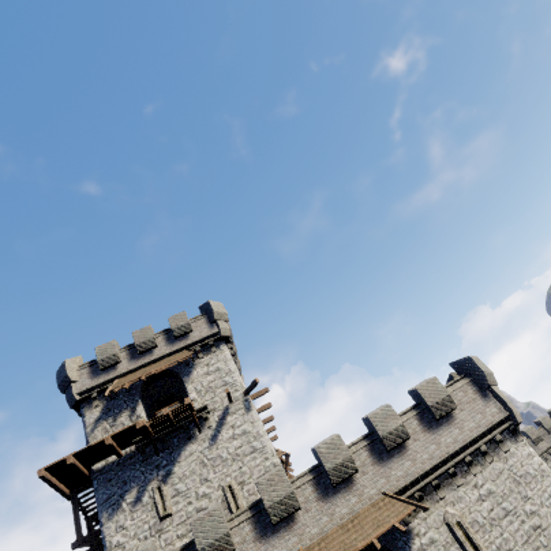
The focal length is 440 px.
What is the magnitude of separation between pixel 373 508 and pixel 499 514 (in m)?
5.70

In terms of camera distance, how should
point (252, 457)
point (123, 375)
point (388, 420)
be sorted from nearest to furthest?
point (388, 420)
point (252, 457)
point (123, 375)

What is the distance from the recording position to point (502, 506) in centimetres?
1966

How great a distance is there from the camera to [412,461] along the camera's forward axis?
21.0m

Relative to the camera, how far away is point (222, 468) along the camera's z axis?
27.6m

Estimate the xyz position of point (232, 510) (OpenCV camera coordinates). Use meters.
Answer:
(-2.11, 12.90, 25.94)

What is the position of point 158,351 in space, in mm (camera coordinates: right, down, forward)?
(-7953, 5313, 32866)

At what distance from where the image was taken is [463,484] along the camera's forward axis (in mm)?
20428

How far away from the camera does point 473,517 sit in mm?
19554

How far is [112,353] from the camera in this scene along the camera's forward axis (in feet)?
107

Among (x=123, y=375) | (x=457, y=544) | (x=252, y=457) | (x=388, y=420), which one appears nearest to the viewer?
(x=457, y=544)

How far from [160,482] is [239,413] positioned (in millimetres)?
5626

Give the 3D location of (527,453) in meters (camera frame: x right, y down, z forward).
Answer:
(12.38, 8.75, 20.90)

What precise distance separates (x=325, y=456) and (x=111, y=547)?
1313 cm

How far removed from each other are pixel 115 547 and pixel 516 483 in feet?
68.0

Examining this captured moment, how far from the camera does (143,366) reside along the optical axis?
32.3m

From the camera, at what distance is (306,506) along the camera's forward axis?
66.8ft

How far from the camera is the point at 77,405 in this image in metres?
31.4

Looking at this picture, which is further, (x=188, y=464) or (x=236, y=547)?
(x=188, y=464)

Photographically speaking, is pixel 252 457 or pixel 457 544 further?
pixel 252 457

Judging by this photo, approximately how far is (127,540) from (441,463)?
56.1 ft

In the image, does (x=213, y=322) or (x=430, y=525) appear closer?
(x=430, y=525)

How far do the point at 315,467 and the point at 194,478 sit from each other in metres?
9.32
